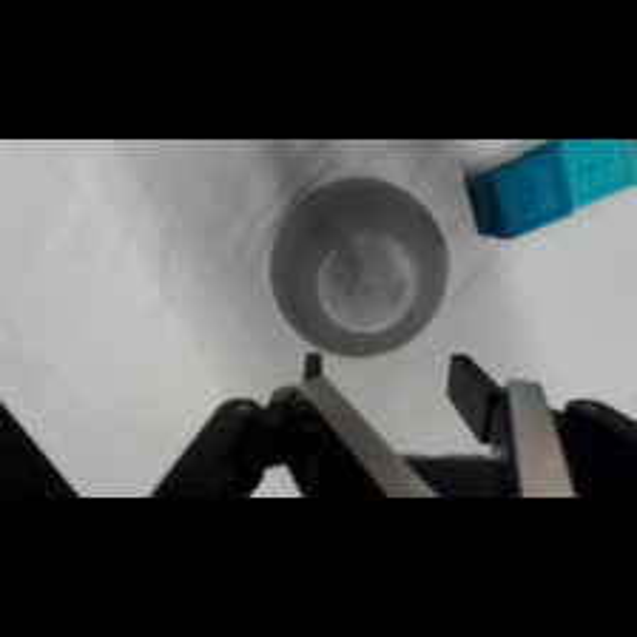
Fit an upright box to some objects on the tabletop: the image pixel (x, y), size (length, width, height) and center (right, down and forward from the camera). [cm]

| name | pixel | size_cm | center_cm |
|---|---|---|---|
| gray cup | [359, 268] | [15.4, 15.0, 6.6] | [3.8, -4.6, 31.7] |
| blue block | [482, 194] | [5.6, 1.1, 4.5] | [14.9, -10.2, 31.4] |

